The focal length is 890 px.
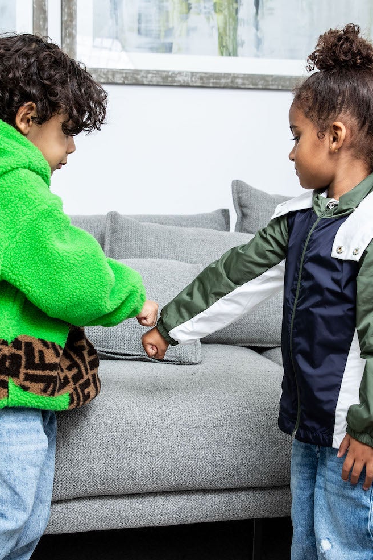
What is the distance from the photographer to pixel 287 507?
1.87 meters

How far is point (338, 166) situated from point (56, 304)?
0.52 meters

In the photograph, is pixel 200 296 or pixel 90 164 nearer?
pixel 200 296

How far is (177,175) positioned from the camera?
2894 mm

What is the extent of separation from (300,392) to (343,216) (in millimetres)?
293

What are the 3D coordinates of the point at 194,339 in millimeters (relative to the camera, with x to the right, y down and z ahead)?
(15, 118, 1747)

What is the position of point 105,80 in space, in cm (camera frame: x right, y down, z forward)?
(-25, -61, 277)

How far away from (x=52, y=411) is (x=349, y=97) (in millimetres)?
777

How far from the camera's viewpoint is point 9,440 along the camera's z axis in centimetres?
151

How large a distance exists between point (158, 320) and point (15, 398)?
337 millimetres

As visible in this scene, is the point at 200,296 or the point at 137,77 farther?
the point at 137,77

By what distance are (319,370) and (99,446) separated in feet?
1.79

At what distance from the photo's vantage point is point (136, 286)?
1590 mm

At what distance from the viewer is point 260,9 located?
9.36 ft

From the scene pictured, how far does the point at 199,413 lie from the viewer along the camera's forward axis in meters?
1.80

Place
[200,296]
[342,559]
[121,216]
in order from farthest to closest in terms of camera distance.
1. [121,216]
2. [200,296]
3. [342,559]

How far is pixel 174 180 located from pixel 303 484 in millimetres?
1559

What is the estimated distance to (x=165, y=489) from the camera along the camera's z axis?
5.94 ft

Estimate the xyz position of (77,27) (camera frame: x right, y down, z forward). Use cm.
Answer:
(-33, -77, 274)

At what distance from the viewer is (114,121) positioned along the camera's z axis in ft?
9.20

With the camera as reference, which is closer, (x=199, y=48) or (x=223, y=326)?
(x=223, y=326)

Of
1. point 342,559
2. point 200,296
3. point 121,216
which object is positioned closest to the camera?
point 342,559

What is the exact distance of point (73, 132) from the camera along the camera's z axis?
5.36 ft
